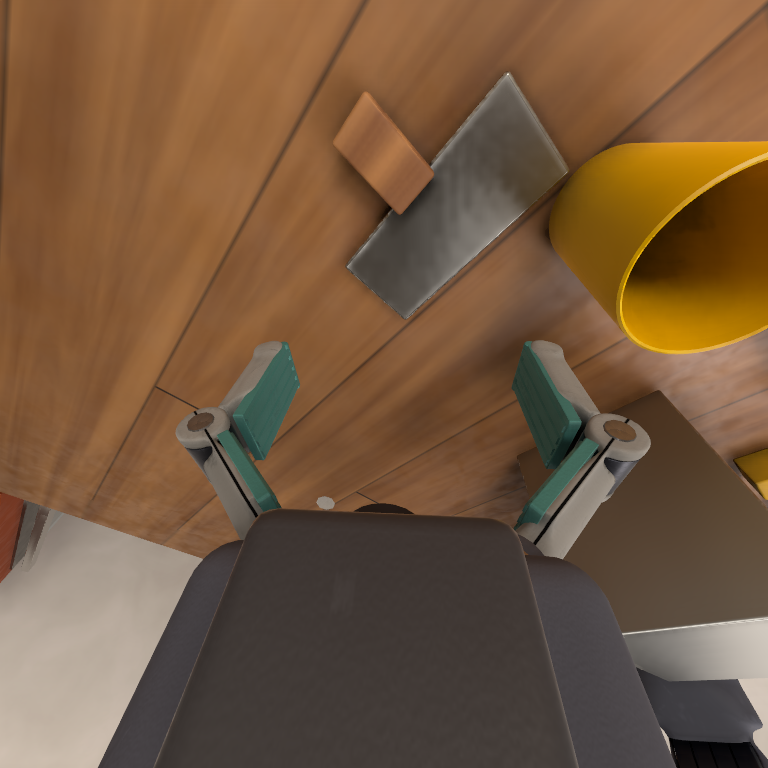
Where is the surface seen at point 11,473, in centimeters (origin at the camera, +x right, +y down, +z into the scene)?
(-53.5, 12.9, 44.7)

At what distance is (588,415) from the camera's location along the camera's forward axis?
0.093 meters

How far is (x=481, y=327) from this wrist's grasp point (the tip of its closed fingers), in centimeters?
13.2

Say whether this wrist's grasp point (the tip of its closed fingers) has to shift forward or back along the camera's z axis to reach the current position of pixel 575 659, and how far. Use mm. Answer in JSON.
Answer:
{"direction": "back", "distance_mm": 95}

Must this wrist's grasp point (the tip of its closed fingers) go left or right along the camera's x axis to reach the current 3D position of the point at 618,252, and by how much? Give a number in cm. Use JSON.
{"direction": "right", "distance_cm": 8.2}

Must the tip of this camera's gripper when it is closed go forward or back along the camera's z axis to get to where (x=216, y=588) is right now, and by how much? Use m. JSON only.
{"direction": "back", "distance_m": 0.086}

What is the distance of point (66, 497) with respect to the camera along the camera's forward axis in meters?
0.484

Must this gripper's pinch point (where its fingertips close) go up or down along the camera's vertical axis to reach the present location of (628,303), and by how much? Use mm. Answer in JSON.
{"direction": "up", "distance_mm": 34}

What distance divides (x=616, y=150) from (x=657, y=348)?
106mm

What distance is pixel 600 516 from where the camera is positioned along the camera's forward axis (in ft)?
0.819

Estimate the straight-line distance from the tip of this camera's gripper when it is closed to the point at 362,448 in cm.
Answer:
23.4

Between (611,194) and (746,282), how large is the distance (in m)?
0.071

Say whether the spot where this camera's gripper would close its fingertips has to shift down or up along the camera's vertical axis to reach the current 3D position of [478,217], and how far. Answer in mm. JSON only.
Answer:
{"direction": "up", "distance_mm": 92}

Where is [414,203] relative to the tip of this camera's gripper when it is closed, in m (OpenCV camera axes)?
(0.010, -0.099, 0.051)

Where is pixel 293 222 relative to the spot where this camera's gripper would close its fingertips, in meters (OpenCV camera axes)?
(-0.067, -0.097, 0.068)

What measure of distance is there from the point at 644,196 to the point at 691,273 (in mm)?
73

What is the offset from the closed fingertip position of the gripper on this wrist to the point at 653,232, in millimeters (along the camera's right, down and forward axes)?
(84, -43, -30)

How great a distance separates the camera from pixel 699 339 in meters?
0.137

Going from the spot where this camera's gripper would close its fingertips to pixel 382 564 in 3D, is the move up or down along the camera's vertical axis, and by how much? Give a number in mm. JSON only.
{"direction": "down", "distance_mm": 27}

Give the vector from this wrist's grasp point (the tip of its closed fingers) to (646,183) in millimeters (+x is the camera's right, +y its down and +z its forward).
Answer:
(93, -68, -16)
